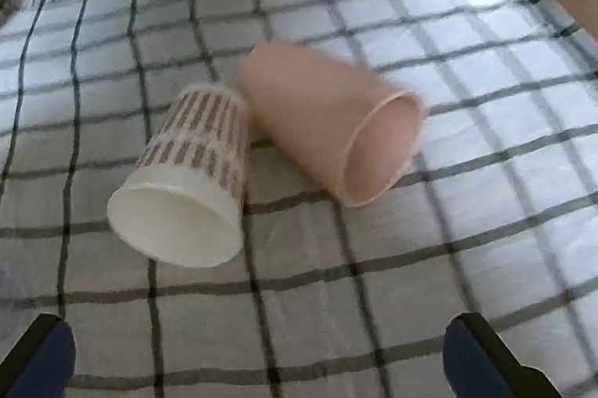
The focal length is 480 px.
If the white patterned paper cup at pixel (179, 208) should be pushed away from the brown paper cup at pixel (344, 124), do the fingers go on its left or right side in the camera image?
Right
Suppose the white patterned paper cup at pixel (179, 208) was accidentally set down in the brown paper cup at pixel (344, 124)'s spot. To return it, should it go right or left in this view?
Left
